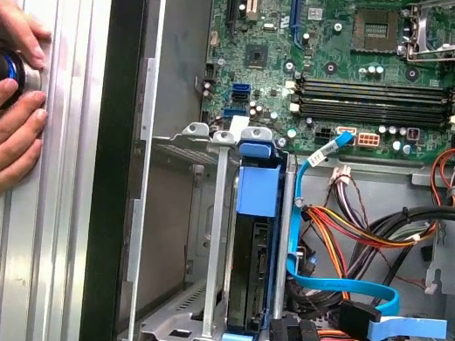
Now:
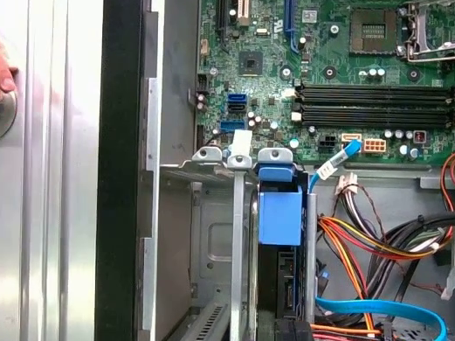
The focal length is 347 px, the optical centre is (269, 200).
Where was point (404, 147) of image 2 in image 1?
[398, 143]
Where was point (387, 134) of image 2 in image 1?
[381, 129]
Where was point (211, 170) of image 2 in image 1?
[204, 148]
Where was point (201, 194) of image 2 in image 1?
[202, 177]
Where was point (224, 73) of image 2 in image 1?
[231, 64]
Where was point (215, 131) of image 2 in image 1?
[218, 117]
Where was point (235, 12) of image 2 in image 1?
[244, 7]
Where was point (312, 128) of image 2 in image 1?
[309, 120]
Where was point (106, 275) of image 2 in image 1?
[98, 229]
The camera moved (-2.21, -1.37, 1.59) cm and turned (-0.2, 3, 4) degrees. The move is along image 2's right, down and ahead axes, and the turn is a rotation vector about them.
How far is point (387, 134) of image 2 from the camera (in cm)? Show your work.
In image 1: (381, 129)
Lens distortion: small
With the camera's turn undone = (381, 129) rotated by (0.2, -3, -4) degrees = (356, 122)
Disparity in x = 356 − 387 = -31 px
Pixels from centre = 356 − 269 = 87 px
Depth = (focal length × move right − pixels from centre × move ahead) / disparity = (347 × (-2.21) − 87 × 1.59) / (-31) = (-766.87 − 138.33) / (-31) = -905.2 / (-31) = 29.2 cm
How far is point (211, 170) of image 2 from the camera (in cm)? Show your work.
In image 1: (204, 148)
Lens distortion: small
With the camera's turn undone = (204, 148) rotated by (0.2, -3, -4) degrees = (181, 152)
Disparity in x = 181 − 211 = -30 px
Pixels from centre = 181 − 269 = -88 px
Depth = (focal length × move right − pixels from centre × move ahead) / disparity = (347 × (-2.21) − (-88) × 1.59) / (-30) = (-766.87 − (-139.92)) / (-30) = -626.95 / (-30) = 20.9 cm
